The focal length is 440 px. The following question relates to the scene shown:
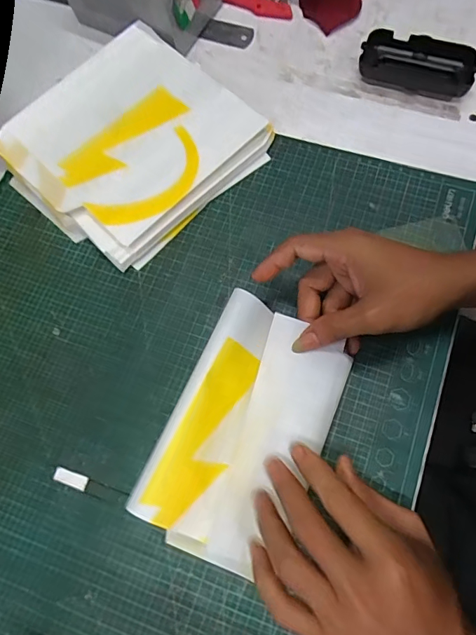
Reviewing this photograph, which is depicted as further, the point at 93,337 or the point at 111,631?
the point at 93,337

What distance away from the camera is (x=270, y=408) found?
324mm

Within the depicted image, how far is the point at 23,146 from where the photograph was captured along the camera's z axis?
17.53 inches

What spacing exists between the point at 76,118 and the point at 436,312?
0.384 m

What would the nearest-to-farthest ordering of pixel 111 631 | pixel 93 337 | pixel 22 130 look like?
1. pixel 111 631
2. pixel 93 337
3. pixel 22 130

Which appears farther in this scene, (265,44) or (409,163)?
(265,44)

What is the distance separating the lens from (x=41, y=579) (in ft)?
1.132

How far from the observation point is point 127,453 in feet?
1.194

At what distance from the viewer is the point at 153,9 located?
0.452 metres

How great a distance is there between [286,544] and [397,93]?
43.4cm

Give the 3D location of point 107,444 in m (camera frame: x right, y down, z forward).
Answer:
(-0.104, 0.103, 0.369)

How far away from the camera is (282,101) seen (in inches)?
18.32

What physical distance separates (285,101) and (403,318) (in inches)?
11.43

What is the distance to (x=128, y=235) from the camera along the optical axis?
1.301 feet

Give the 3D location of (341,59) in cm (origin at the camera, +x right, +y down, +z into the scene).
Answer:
(11.5, -28.2, 47.5)

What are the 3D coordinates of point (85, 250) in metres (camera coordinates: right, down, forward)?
(-0.141, -0.063, 0.431)

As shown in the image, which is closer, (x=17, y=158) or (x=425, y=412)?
(x=425, y=412)

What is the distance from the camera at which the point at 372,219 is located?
401mm

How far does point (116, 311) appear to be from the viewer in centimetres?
40.6

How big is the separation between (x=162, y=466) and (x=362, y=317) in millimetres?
176

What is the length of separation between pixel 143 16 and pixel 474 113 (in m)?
0.353

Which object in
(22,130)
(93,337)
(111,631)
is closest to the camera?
(111,631)

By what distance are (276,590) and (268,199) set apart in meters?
0.320
